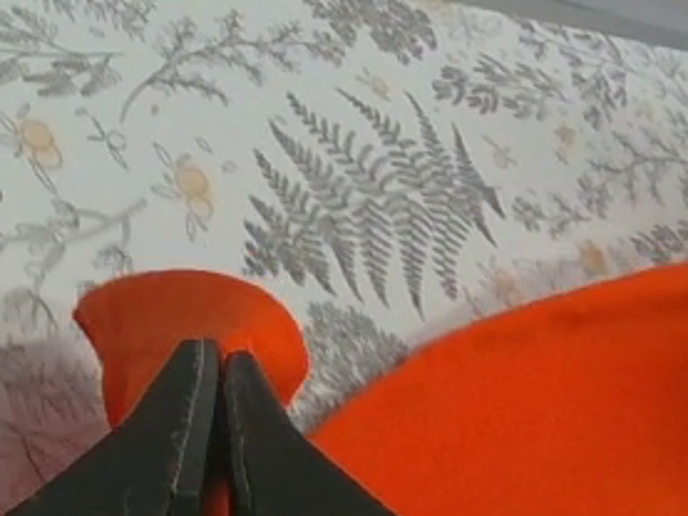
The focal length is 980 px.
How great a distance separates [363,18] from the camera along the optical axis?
443mm

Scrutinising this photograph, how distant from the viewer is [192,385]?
0.394 ft

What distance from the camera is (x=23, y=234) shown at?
0.28 m

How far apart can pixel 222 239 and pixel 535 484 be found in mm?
154

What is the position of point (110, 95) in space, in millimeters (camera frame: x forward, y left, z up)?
(329, 81, 56)

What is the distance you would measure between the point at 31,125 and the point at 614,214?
0.32 m

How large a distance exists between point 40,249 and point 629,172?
352 millimetres

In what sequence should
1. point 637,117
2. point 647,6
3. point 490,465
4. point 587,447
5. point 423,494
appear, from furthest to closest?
point 647,6 > point 637,117 > point 587,447 > point 490,465 > point 423,494

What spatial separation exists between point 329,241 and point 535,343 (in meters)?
0.10

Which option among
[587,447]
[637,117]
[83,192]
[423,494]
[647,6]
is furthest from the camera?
[647,6]

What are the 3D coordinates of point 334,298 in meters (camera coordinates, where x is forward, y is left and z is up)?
(0.358, 0.004, -0.015)

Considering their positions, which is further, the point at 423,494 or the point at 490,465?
the point at 490,465

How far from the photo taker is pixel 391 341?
36.8 centimetres

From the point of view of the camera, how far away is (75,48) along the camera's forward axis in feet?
1.07

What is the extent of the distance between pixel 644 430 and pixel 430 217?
0.428 ft

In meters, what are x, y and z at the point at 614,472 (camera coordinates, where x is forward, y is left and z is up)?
(0.412, -0.109, -0.087)

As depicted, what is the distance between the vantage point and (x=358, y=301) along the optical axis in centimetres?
36.6

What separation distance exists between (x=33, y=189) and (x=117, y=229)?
0.099ft

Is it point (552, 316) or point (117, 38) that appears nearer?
point (117, 38)

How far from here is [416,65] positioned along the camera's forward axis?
0.45 metres

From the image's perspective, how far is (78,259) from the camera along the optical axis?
0.964ft

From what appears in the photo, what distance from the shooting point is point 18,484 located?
0.25 m

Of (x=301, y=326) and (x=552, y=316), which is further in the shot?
(x=552, y=316)
